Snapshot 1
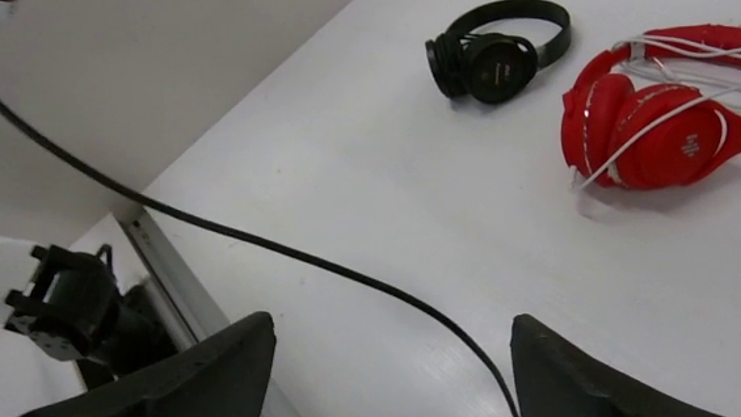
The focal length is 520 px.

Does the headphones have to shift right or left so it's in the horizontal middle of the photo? Left.
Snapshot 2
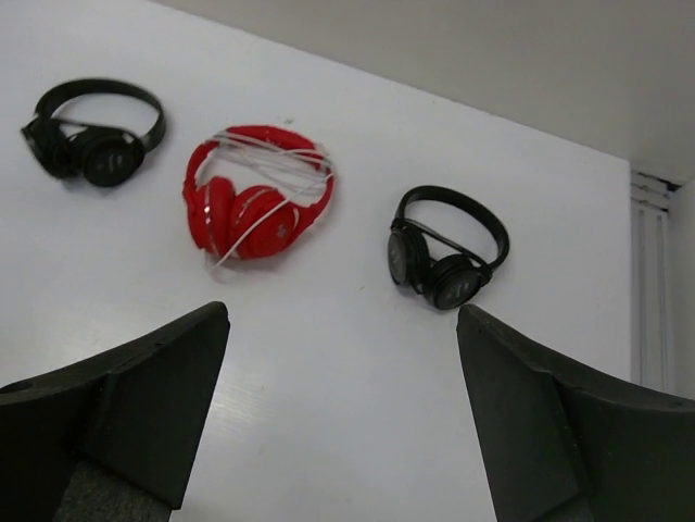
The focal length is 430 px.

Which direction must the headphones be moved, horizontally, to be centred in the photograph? Right.
